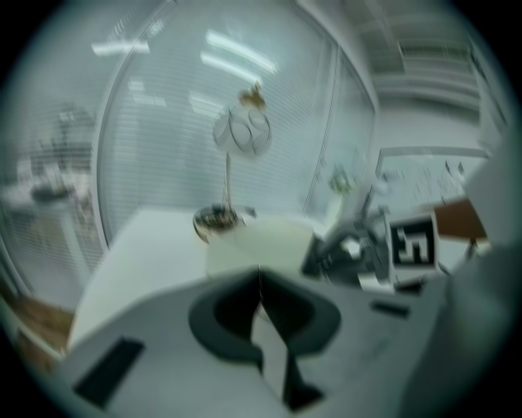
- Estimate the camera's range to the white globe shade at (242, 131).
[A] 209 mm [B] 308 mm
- A
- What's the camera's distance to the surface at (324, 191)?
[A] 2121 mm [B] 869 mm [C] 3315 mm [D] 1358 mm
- B
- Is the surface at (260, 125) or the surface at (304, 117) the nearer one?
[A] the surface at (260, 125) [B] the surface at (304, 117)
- A
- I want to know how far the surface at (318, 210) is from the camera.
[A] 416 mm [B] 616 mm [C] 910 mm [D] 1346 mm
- C
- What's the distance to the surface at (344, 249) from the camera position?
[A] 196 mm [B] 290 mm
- B
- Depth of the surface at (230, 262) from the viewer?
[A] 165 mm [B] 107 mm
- A
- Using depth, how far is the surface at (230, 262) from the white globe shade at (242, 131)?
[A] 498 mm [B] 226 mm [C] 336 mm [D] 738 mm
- B
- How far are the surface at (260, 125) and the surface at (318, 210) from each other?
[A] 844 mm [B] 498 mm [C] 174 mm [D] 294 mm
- A
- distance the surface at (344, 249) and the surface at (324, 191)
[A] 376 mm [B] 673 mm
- B
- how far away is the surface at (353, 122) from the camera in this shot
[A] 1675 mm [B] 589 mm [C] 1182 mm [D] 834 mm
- D
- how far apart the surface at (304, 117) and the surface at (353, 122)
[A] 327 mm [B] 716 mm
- B
